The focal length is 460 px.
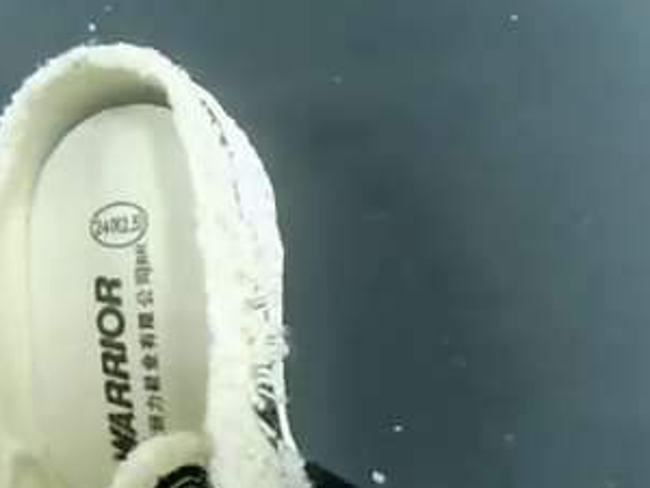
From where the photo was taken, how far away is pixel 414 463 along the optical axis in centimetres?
12.8

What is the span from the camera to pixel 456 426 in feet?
0.424

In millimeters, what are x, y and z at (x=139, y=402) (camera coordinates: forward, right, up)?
(104, -47, -39)

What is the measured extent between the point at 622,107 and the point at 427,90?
0.078 meters

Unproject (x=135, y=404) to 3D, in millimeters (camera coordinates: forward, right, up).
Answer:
(104, -48, -40)

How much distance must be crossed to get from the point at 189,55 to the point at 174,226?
0.236ft

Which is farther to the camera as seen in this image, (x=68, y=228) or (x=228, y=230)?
(x=68, y=228)

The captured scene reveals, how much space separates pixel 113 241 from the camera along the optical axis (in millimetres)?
109

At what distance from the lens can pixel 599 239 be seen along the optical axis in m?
0.135

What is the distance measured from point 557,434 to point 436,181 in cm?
9.1

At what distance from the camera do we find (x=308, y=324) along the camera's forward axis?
13.4 cm

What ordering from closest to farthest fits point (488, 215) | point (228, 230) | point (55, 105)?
point (228, 230) → point (55, 105) → point (488, 215)

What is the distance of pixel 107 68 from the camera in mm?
96

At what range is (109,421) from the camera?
10.3 centimetres

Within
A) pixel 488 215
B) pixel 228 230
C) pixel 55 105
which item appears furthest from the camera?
pixel 488 215

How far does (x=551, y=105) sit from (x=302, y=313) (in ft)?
0.362

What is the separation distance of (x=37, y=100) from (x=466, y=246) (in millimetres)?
126

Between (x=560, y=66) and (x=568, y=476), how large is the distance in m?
0.143

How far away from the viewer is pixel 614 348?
13.0 cm

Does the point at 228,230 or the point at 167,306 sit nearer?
the point at 228,230

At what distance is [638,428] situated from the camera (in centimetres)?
12.7

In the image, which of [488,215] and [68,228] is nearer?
[68,228]

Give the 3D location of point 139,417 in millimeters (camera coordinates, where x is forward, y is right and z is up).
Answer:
(103, -47, -43)
